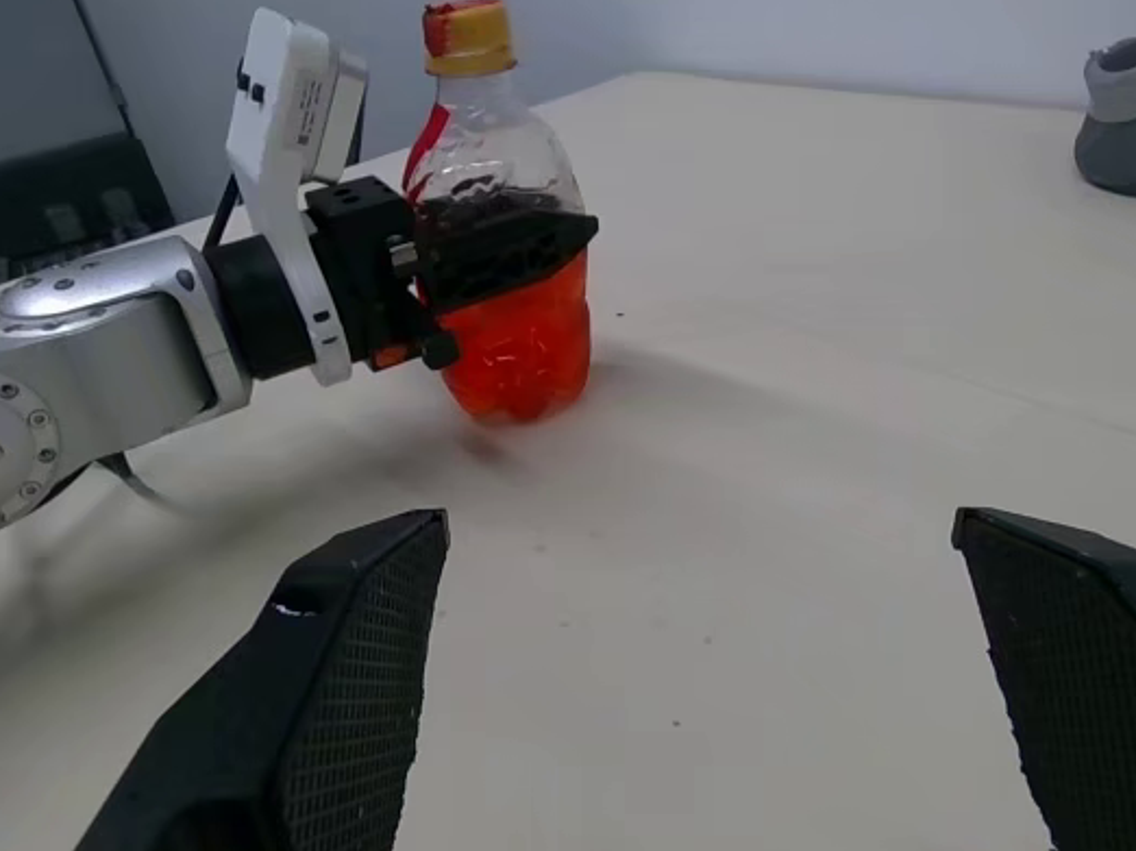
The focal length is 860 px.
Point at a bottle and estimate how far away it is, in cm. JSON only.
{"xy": [482, 149], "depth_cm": 30.3}
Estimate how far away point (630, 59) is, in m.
0.865
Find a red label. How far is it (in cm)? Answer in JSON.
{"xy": [438, 116], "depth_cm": 30.6}
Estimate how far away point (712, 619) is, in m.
0.262
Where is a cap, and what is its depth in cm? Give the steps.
Position in the image: (466, 33)
Edge pixels: (425, 43), (509, 31)
Apparent size = √((509 - 425)² + (43 - 31)²) = 85 px
Physical size ≈ 2.9 cm
Depth = focal length · physical size / apparent size = 860 · 2.9 / 85 = 29.3 cm
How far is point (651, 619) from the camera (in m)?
0.266
